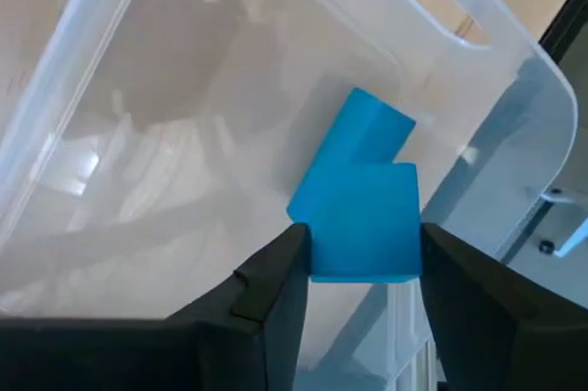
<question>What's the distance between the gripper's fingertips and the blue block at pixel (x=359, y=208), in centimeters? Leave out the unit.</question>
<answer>1.2</answer>
